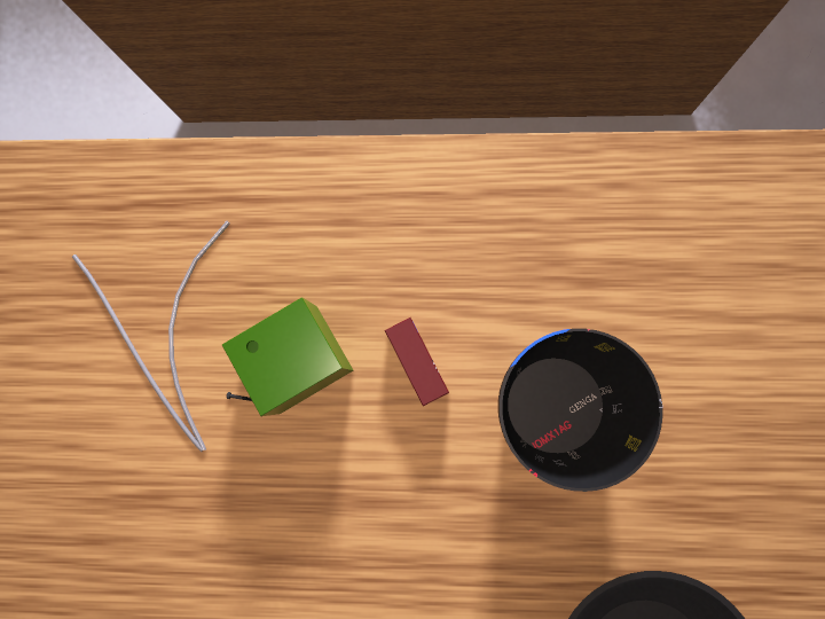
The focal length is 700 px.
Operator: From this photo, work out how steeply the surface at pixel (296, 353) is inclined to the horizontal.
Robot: ~0 degrees.
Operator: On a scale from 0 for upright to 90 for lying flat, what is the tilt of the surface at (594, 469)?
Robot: ~6 degrees.
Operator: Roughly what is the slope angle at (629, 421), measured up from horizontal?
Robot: ~83 degrees.
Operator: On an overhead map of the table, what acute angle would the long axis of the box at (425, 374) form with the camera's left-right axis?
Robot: ~63 degrees.
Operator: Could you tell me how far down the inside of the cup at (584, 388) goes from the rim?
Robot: ~10.7 cm.
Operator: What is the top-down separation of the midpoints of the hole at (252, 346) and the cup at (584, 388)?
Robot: ~22.3 cm.
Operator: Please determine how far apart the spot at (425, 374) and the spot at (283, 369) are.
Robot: ~10.3 cm.
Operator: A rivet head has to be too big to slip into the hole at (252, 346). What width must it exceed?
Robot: ~0.9 cm.
